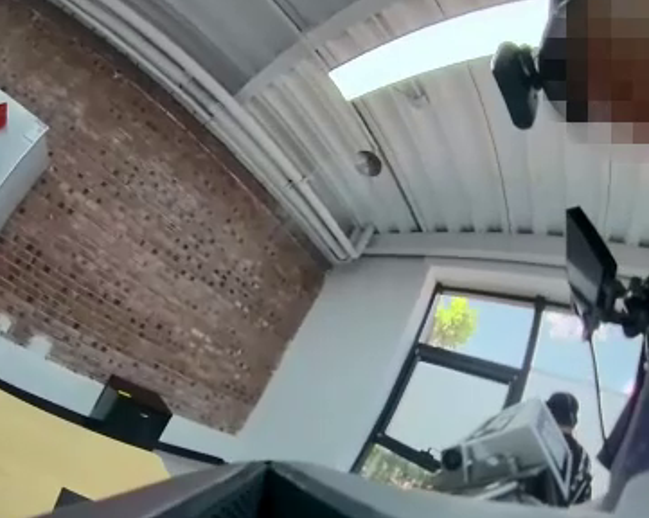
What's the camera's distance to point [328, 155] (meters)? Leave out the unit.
2.36
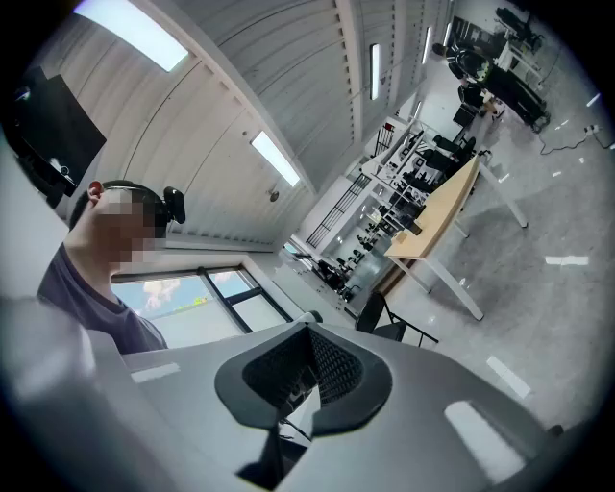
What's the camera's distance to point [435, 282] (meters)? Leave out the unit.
1.44
